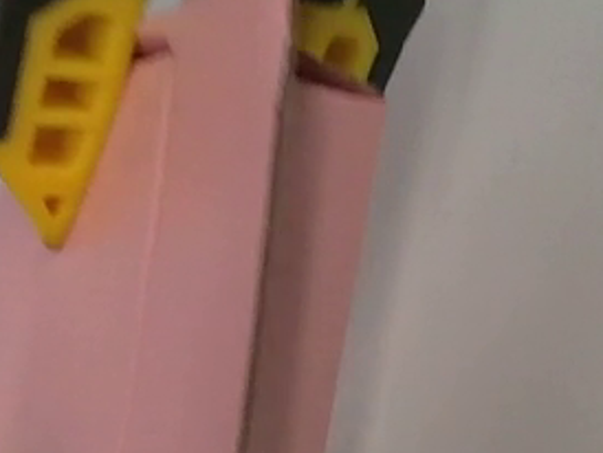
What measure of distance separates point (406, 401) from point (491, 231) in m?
0.063

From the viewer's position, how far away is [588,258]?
0.873 ft

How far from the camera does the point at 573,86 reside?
11.38 inches

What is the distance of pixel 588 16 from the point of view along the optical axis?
29.5 cm

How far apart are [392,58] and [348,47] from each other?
12 millimetres

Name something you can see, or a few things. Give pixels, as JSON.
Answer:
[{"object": "paper box", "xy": [126, 443]}]

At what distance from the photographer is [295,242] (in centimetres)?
13.1

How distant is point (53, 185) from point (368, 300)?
0.549ft

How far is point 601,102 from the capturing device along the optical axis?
0.922ft

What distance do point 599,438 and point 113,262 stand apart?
15.9 centimetres

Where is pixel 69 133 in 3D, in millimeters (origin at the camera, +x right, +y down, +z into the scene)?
(-44, -18, 161)

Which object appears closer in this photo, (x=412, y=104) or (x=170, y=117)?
(x=170, y=117)

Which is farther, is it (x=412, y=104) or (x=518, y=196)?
(x=412, y=104)

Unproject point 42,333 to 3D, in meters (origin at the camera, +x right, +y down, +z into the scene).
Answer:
(-0.053, 0.022, 0.176)

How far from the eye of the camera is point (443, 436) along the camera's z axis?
276 millimetres

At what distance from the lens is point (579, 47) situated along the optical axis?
29.3 centimetres

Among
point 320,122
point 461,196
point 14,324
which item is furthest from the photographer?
point 461,196

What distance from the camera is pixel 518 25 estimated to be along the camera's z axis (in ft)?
1.018
